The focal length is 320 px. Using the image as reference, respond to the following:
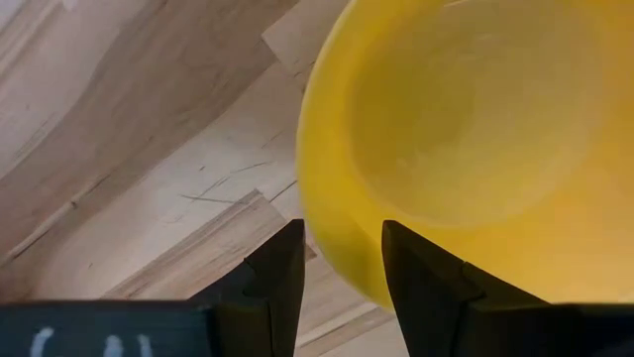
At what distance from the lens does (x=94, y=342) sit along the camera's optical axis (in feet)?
0.114

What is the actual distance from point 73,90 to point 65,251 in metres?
0.082

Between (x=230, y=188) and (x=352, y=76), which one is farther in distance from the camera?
(x=230, y=188)

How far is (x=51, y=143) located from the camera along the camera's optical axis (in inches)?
5.28

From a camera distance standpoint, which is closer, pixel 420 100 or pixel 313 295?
pixel 420 100

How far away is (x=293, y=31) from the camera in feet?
0.390

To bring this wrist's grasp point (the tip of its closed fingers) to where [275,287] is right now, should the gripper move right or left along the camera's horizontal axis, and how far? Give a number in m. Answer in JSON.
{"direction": "left", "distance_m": 0.019}

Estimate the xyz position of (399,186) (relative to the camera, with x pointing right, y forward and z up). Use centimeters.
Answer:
(3.4, 13.6, -0.2)

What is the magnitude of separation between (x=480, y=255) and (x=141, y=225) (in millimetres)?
156

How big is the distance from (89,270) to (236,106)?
117 millimetres

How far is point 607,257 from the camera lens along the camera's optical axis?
4.95 inches

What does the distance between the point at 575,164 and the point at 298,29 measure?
0.123 metres

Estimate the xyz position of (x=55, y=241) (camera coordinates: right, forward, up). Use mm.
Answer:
(-129, 155, -29)

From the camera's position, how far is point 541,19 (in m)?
0.109

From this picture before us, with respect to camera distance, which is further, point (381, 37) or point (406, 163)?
point (406, 163)

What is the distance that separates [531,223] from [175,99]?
0.518 feet

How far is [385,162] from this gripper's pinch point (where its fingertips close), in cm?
3.8

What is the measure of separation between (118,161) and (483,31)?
154mm

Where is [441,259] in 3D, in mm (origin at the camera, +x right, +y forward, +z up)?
(29, 77, -19)

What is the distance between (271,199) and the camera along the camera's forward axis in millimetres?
148

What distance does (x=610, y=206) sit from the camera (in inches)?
4.98

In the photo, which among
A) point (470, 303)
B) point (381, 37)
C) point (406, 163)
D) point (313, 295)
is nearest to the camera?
point (470, 303)

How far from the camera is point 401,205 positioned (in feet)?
0.457

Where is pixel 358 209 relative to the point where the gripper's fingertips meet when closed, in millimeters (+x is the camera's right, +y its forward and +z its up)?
(5, 20, 8)

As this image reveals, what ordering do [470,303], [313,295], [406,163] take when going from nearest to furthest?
[470,303], [406,163], [313,295]

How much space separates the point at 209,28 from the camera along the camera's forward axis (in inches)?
4.64

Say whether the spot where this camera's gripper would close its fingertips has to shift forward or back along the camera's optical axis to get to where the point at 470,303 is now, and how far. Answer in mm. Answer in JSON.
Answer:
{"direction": "back", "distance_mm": 52}
